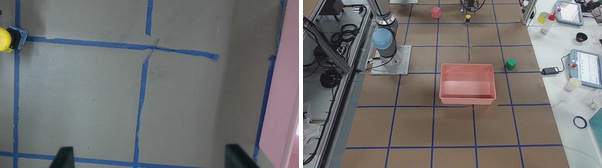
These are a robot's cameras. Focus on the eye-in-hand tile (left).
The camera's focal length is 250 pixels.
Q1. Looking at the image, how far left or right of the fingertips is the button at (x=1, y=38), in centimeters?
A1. 21.3 left

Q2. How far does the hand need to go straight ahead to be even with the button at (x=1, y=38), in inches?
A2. 9.1

